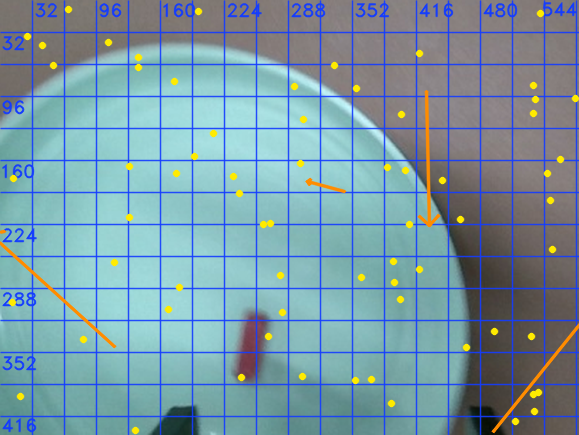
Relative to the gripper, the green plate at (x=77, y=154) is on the left.
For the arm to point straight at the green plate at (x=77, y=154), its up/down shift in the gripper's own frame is 8.2 centimetres up.
